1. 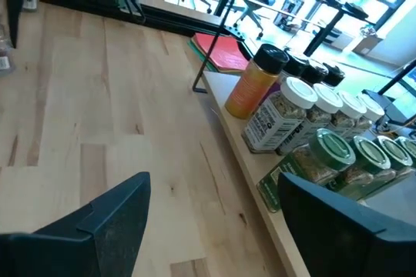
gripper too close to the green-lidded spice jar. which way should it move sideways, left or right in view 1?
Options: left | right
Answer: left
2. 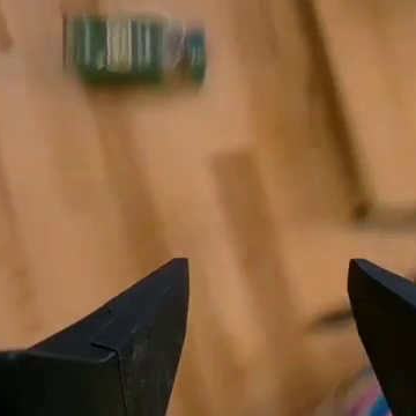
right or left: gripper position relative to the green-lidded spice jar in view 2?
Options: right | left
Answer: right
